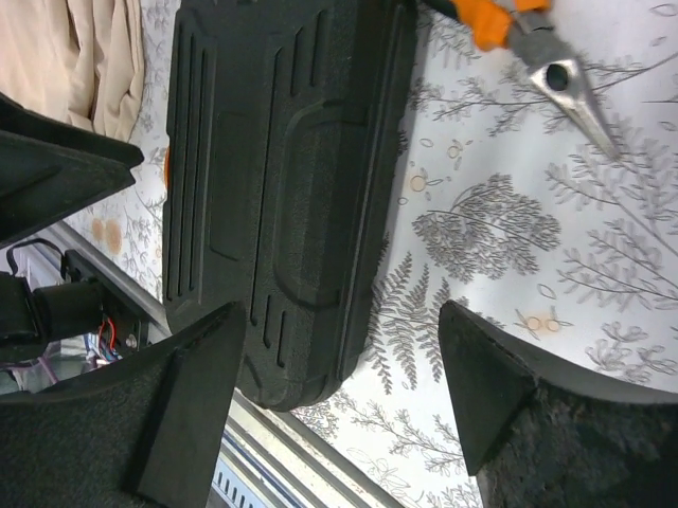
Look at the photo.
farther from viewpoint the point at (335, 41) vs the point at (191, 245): the point at (191, 245)
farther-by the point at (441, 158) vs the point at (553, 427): 15.7 centimetres
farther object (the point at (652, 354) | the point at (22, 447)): the point at (652, 354)
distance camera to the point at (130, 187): 43.0 centimetres
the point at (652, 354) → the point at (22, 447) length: 21.5 centimetres
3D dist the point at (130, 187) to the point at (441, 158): 34.4 centimetres
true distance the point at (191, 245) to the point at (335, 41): 15.0 centimetres
